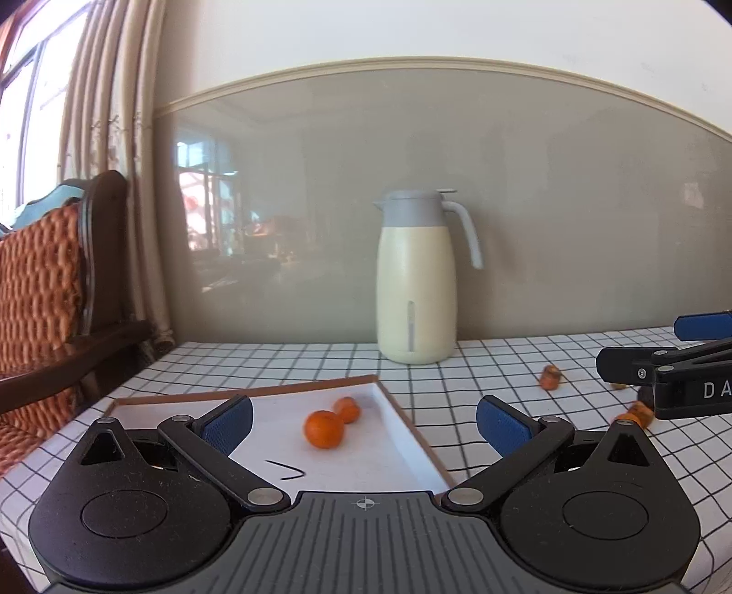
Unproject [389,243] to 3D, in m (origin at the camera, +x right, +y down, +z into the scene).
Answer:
(0.035, -0.109, 0.514)

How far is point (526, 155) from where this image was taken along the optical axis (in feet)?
1.84

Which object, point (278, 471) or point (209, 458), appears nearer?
point (209, 458)

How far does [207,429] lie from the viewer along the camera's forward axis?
3.89 inches

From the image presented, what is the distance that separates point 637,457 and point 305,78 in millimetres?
741

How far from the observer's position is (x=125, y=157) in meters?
0.56

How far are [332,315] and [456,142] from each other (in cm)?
41.6

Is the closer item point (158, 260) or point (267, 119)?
point (267, 119)

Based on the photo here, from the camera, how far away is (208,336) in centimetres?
71.2

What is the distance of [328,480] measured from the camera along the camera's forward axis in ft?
0.94

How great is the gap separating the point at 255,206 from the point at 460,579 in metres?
0.69

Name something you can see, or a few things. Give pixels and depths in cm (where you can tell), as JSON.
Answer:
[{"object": "orange cushion", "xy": [41, 293]}, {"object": "small brownish-orange fruit", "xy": [550, 377], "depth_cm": 41.1}]

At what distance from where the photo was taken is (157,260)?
64.9cm

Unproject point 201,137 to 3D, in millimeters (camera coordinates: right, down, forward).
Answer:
(-355, -383, 604)

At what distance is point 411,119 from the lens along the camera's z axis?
0.57 meters

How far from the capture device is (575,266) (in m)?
0.60

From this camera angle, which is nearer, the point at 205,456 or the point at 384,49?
the point at 205,456

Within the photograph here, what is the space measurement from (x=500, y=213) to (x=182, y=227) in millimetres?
660
